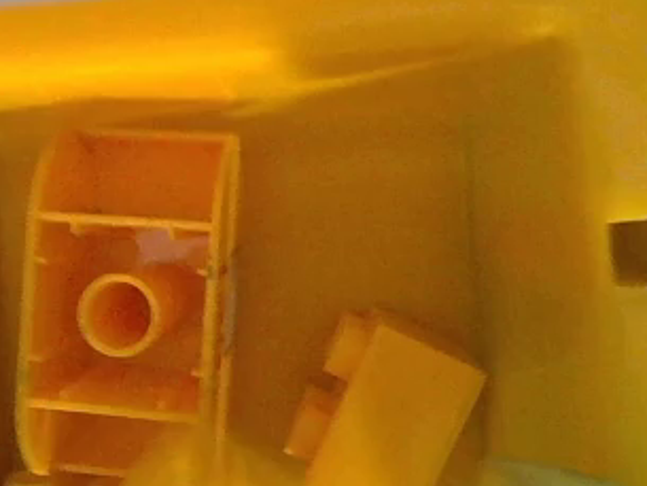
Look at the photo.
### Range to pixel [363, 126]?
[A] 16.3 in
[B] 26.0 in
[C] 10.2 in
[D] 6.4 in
[D] 6.4 in

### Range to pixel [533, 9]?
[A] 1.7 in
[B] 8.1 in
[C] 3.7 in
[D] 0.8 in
[C] 3.7 in

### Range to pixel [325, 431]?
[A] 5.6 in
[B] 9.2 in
[A] 5.6 in

